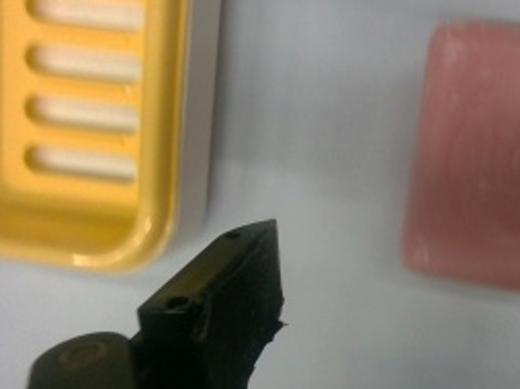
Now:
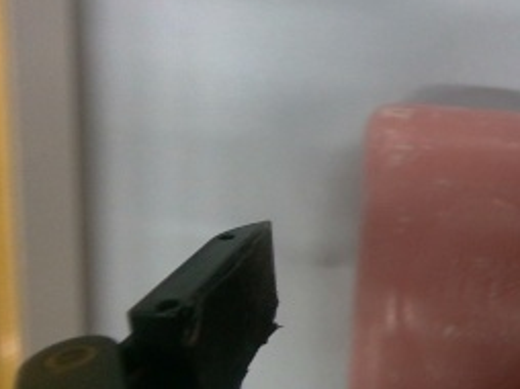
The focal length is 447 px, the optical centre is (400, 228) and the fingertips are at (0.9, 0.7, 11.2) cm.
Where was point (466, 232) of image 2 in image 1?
[499, 110]
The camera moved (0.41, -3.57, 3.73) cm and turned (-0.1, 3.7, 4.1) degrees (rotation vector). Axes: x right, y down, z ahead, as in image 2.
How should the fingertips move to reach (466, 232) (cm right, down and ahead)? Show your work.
In image 1: (499, 110)
Lens distortion: small
Corrected for the turn = (499, 110) rotated by (0.1, -3.7, -4.1) degrees = (461, 105)
Parallax in y = 105 - 232 = -127 px
Pixels from centre = 105 - 228 = -123 px
Depth = (focal length · move down - pixels from centre · move ahead) / parallax = (447 · (-3.57) - (-123) · 3.73) / (-127) = (-1595.79 - (-458.79)) / (-127) = -1137 / (-127) = 9.0 cm
Right of the camera = (x - centre x) · depth / focal length = (466 - 400) · 9.0 / 447 = 1.3 cm
Down from the camera = (y - centre y) · depth / focal length = (232 - 228) · 9.0 / 447 = 0.1 cm
Offset = (right, down, depth) - fingertips = (1.3, 0.1, 9.0) - (0.9, 0.7, 11.2) = (0.4, -0.6, -2.2) cm
If I closed now, would that point be between the fingertips? maybe
